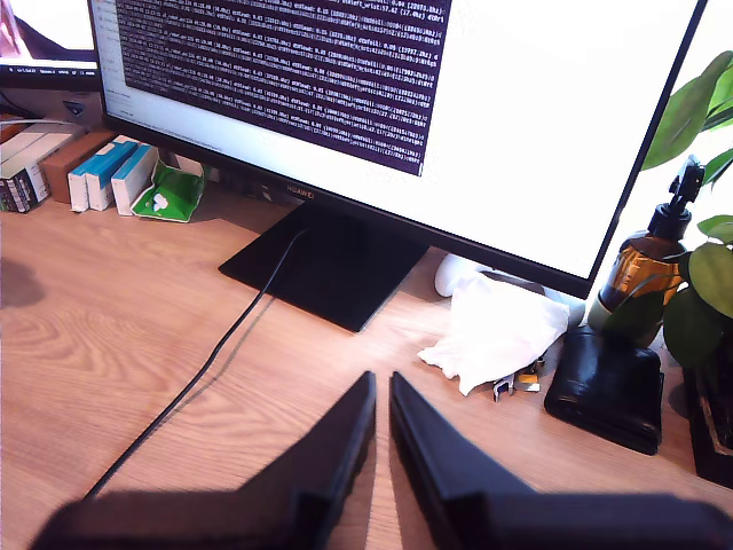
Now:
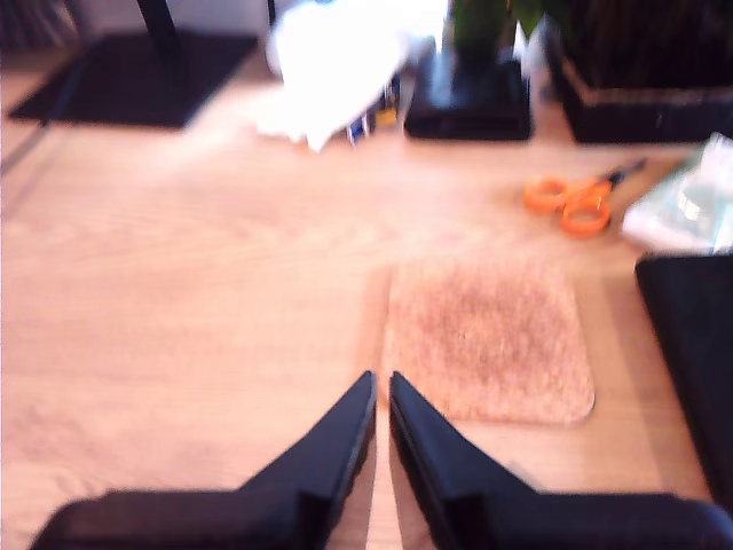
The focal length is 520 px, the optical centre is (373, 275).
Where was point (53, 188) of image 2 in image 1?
[251, 363]
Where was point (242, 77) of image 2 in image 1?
[410, 288]
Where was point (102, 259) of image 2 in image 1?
hidden
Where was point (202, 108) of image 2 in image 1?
[374, 313]
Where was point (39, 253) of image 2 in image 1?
[235, 433]
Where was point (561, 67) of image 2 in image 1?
[697, 397]
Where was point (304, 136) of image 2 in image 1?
[456, 377]
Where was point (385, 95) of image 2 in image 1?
[533, 362]
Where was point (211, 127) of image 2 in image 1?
[380, 338]
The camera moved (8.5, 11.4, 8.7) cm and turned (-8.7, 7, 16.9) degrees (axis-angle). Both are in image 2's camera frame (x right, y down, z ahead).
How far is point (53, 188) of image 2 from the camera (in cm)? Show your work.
In image 1: (251, 363)
Lens distortion: small
With the camera's turn undone = (251, 363) rotated by (8.7, -7, -16.9) degrees = (206, 327)
Parallax in x = 206 - 53 = 153 px
Pixels from centre = 206 - 373 = -167 px
Depth = (focal length * move right - pixels from centre * move ahead) / parallax = (520 * 8.5 - (-167) * 8.7) / 153 = (4420 - (-1452.9)) / 153 = 5872.9 / 153 = 38.4 cm
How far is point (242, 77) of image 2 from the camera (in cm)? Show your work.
In image 1: (410, 288)
Lens distortion: small
With the camera's turn undone = (410, 288) rotated by (8.7, -7, -16.9) degrees = (338, 208)
Parallax in y = 208 - 77 = 131 px
Pixels from centre = 208 - 275 = -67 px
Depth = (focal length * move down - pixels from centre * move ahead) / parallax = (520 * 11.4 - (-67) * 8.7) / 131 = (5928 - (-582.9)) / 131 = 6510.9 / 131 = 49.7 cm
